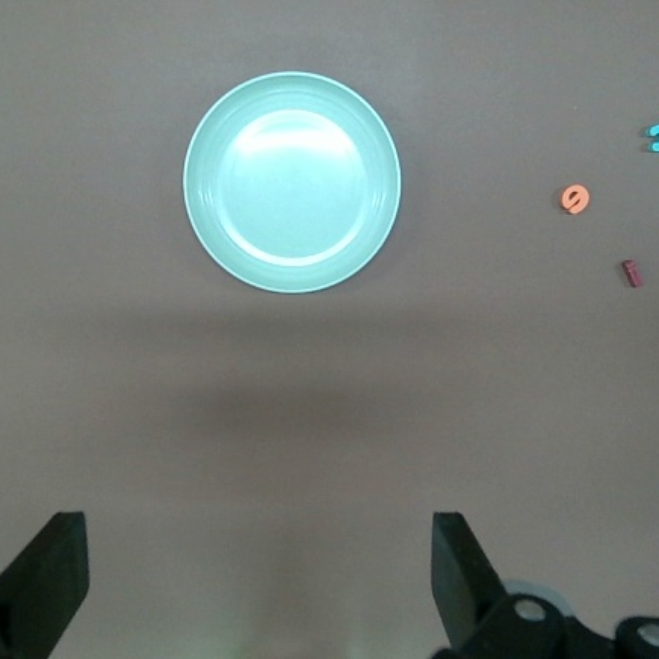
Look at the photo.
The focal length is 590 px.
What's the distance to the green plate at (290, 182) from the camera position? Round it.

55 cm

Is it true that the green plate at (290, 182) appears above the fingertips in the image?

yes

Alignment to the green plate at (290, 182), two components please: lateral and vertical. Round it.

0 cm right, then 14 cm up

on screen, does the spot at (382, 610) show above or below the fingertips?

below

